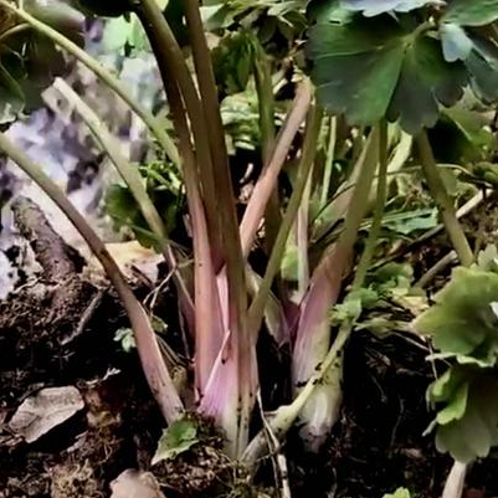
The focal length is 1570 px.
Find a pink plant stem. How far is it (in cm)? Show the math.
Pixel: (273, 168)
Opposite edges: (244, 255), (308, 82)
Size in pixels = √((308 − 244)² + (255 − 82)²) = 184 px
Real size ≈ 5.7 cm
Distance from the camera = focal length × real size ÷ size in pixels = 1570 × 5.7 ÷ 184 = 48.6 cm
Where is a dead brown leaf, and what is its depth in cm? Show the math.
Pixel: (45, 411)
Opposite edges: (10, 430), (80, 393)
Size in pixels = √((80 − 10)² + (430 − 393)²) = 79 px
Real size ≈ 2.4 cm
Distance from the camera = focal length × real size ÷ size in pixels = 1570 × 2.4 ÷ 79 = 47.7 cm
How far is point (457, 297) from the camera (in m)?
0.402
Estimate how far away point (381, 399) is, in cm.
48.5
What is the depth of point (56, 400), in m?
0.490
